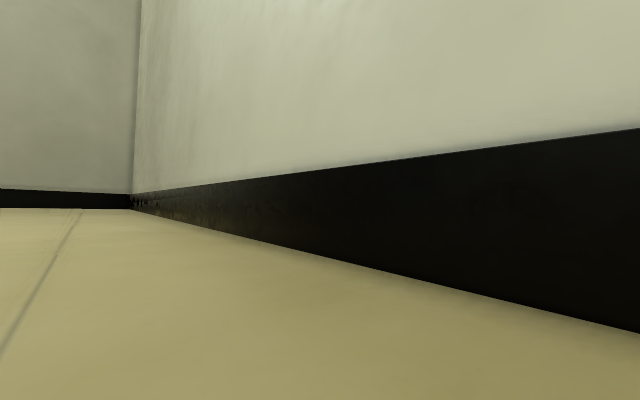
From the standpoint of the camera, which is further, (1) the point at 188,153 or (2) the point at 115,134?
(2) the point at 115,134

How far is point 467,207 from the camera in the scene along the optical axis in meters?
0.159

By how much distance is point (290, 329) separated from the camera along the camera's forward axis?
10.3cm

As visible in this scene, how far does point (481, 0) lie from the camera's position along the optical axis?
0.547 ft

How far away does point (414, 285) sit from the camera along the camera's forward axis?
0.551 ft

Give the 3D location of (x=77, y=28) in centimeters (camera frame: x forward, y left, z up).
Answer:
(133.9, 128.1, 90.6)

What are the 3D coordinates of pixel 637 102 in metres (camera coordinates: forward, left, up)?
(0.117, -0.147, 0.045)

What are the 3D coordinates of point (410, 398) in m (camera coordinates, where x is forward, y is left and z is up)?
(0.067, -0.024, -0.053)

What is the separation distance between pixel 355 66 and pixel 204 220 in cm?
41.9

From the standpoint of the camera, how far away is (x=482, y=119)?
0.536 feet

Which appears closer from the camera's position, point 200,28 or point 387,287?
point 387,287

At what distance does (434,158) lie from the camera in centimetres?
17.5

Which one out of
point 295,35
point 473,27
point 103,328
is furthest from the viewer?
point 295,35

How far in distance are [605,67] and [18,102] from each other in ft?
6.389

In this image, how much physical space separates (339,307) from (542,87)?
0.540ft

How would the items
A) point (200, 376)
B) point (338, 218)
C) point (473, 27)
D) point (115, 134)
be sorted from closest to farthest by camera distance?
point (200, 376) → point (473, 27) → point (338, 218) → point (115, 134)

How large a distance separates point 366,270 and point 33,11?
6.617ft

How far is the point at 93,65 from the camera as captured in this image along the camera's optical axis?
138.2 centimetres

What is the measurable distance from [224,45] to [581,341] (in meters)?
0.614

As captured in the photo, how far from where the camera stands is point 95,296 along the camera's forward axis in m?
0.132

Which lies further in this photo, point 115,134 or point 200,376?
point 115,134

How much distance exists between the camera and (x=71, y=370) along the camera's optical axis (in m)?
0.074

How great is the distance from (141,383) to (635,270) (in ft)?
0.625
